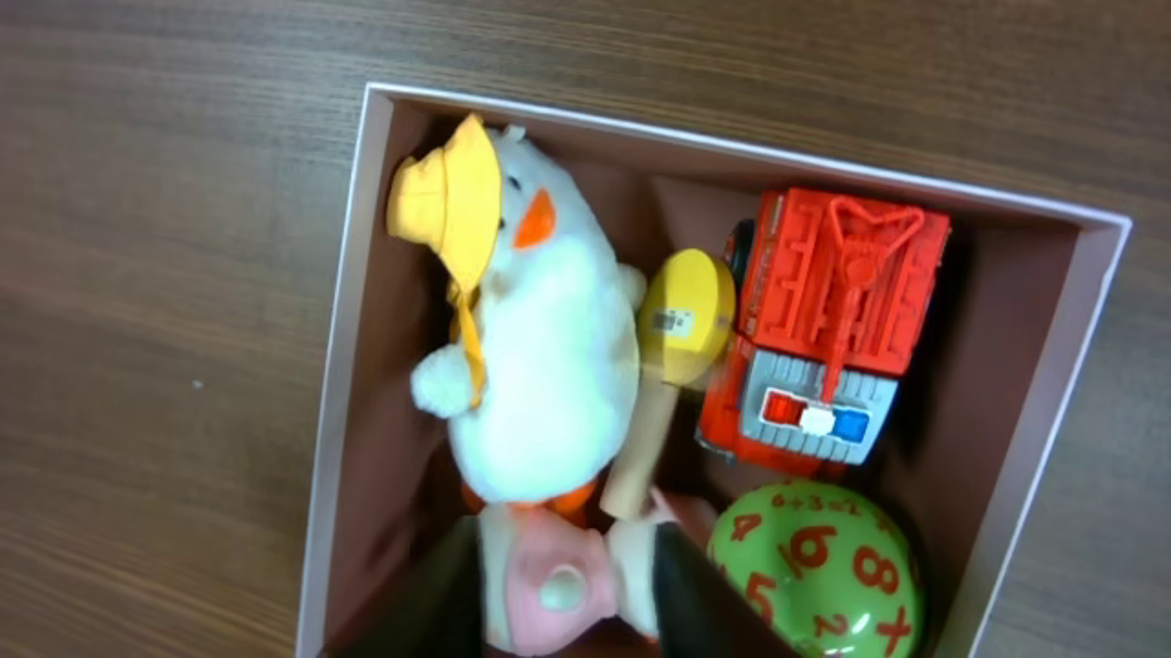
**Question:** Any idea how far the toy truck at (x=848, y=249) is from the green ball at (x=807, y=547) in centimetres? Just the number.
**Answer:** 8.4

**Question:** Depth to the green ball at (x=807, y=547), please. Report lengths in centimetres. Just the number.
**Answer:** 16.7

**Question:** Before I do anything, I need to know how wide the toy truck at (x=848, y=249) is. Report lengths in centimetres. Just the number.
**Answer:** 5.0

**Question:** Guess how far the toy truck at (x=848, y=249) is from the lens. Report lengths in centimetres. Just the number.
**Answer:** 15.9

